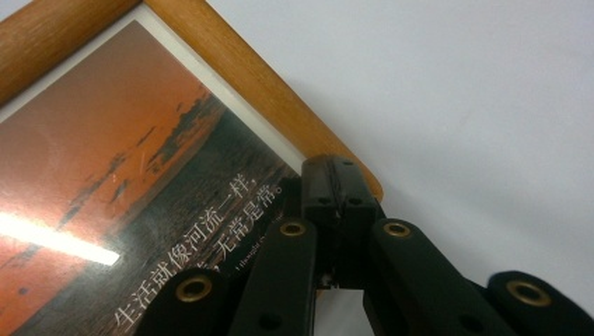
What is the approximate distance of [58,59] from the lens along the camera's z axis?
8.8cm

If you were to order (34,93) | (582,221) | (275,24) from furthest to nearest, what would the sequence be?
(275,24)
(582,221)
(34,93)

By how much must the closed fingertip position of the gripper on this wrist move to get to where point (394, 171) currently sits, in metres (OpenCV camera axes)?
(0.036, -0.005, 0.028)

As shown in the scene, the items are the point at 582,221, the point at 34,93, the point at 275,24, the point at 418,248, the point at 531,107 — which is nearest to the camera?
the point at 418,248

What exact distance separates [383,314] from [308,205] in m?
0.03

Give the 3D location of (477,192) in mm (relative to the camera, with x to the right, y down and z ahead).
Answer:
(78, 11, 131)

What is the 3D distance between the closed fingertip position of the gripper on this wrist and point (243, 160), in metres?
0.03

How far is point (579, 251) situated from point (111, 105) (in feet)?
0.57

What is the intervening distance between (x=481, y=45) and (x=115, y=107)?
0.599 ft

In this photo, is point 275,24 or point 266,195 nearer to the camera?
point 266,195

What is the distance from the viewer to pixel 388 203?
0.438ft

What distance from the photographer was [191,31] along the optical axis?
95 mm

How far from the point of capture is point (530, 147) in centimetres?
13.8

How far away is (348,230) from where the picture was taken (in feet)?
0.26

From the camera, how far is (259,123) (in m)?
0.10

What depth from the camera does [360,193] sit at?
8.3 cm

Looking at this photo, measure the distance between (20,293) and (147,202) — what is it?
41 millimetres

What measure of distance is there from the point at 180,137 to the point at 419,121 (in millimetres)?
113

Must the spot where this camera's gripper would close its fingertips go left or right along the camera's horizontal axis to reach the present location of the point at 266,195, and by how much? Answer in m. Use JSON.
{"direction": "left", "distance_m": 0.018}

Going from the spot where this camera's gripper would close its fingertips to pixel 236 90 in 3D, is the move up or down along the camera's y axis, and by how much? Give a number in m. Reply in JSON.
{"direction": "up", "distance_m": 0.032}

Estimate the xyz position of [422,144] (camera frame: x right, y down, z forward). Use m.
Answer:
(0.060, -0.011, 0.145)

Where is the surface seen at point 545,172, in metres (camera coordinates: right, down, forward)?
(0.109, 0.002, 0.132)

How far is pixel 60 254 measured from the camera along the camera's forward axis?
0.09 m

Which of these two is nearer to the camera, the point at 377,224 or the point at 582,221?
the point at 377,224

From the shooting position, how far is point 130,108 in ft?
0.30

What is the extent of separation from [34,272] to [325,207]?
0.08m
